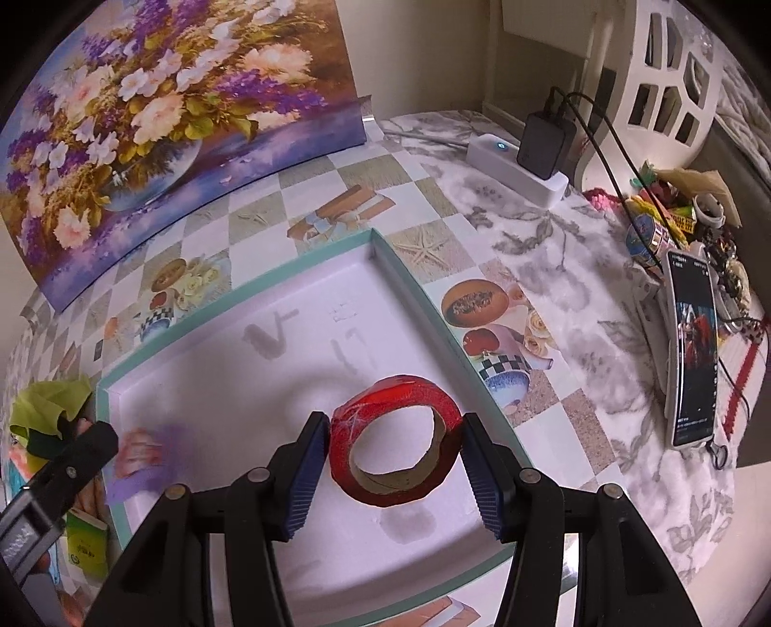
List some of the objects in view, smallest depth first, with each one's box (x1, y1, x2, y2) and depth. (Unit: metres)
- white tray: [97, 231, 527, 627], 0.196 m
- black power adapter: [517, 107, 576, 180], 0.196 m
- white power strip: [466, 134, 568, 209], 0.259 m

